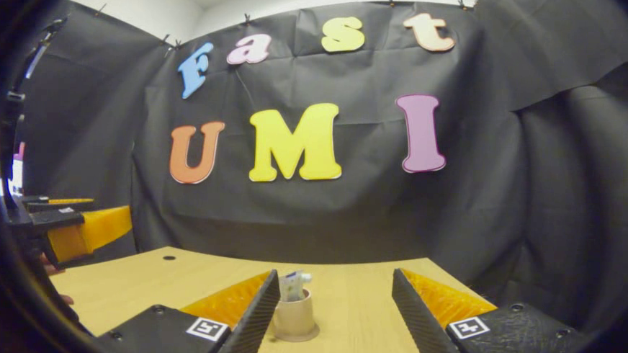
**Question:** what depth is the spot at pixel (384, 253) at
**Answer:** About 0.718 m.

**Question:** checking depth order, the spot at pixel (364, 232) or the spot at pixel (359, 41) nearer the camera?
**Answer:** The spot at pixel (364, 232).

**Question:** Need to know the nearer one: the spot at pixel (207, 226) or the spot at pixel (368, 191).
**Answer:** The spot at pixel (368, 191).

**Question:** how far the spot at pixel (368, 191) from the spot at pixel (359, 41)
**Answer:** About 0.752 m.

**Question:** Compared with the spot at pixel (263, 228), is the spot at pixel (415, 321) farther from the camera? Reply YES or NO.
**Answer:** NO.

